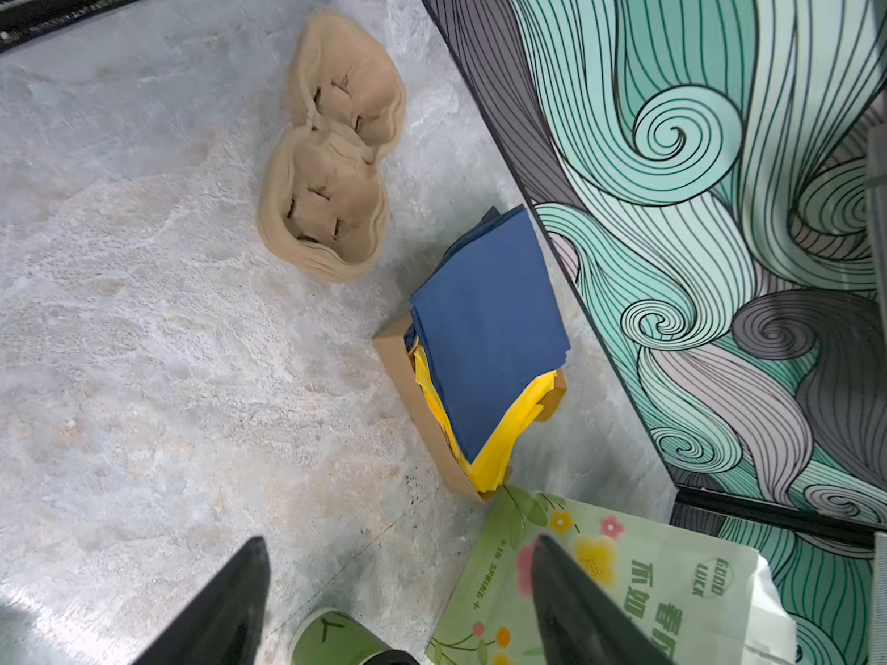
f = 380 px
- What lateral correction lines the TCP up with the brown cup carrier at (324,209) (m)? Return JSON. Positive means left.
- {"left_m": 0.068}
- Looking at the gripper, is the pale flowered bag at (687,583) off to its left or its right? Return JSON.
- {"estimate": "right"}
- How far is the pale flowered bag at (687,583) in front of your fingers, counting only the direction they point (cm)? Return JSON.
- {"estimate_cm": 13.4}
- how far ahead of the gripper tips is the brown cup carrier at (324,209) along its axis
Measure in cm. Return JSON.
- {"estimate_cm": 30.8}
